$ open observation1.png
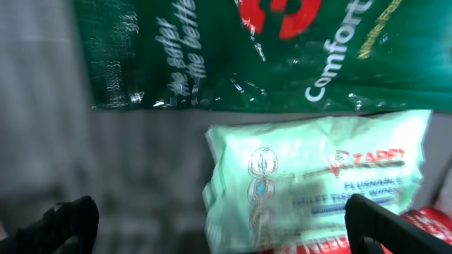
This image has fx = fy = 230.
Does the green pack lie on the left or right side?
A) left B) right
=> B
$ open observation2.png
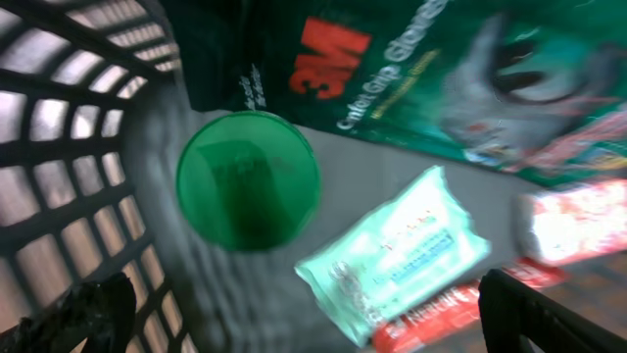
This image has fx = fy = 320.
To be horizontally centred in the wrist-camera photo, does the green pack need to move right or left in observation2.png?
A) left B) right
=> A
